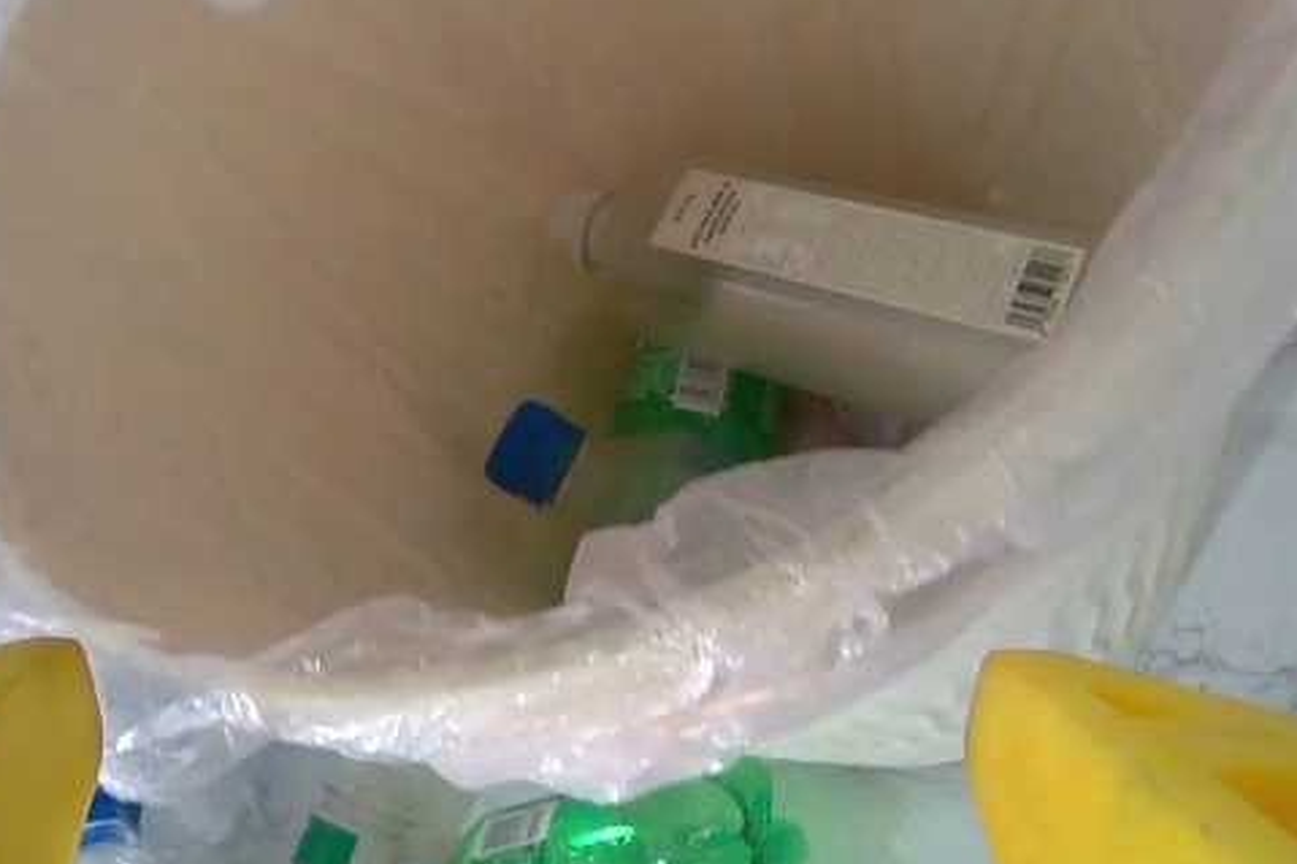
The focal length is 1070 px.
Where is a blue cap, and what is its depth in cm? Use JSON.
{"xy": [534, 450], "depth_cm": 37.9}
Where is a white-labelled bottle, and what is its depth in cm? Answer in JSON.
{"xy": [827, 269], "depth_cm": 32.2}
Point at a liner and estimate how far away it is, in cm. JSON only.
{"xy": [878, 499], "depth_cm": 10.5}
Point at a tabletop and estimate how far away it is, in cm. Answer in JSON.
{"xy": [894, 851], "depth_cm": 34.8}
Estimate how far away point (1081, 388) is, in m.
0.103
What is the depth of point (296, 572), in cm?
25.7
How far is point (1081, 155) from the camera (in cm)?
31.9
